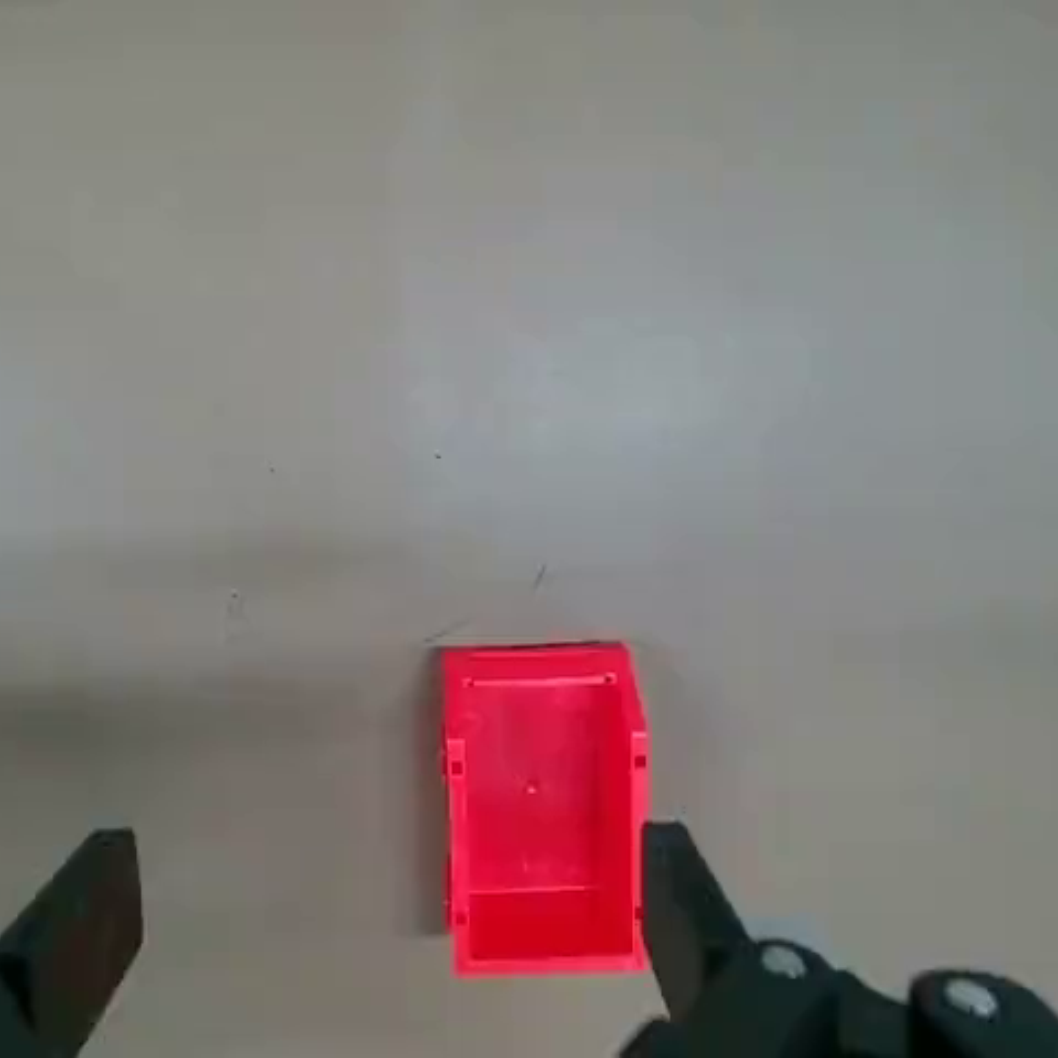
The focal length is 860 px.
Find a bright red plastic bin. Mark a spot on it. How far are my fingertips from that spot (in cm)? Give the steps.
Where the fingertips would meet: at (396, 831), depth: about 15.6 cm
Bright red plastic bin: at (545, 726), depth: about 53.6 cm
Forward = object depth - fingertip depth = 53.6 - 15.6 = 38.0 cm
Right of the fingertips: about 7.2 cm
Down from the fingertips: about 6.7 cm
Straight-line distance = sqrt(forward^2 + right^2 + down^2) = sqrt(38.0^2 + 7.2^2 + 6.7^2) = 39.3 cm
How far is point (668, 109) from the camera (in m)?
0.517
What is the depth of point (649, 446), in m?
0.533
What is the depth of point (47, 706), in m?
0.543
